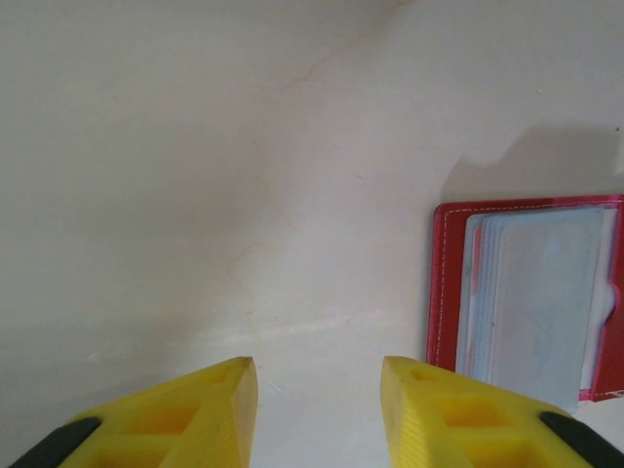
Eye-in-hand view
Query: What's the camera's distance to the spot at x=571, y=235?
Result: 15.4 cm
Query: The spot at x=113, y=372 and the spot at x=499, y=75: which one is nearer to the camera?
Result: the spot at x=113, y=372
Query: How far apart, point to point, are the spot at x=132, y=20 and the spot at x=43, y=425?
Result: 11.9 cm
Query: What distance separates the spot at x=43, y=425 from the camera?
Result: 11.3 cm
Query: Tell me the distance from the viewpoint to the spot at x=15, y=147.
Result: 9.8 cm
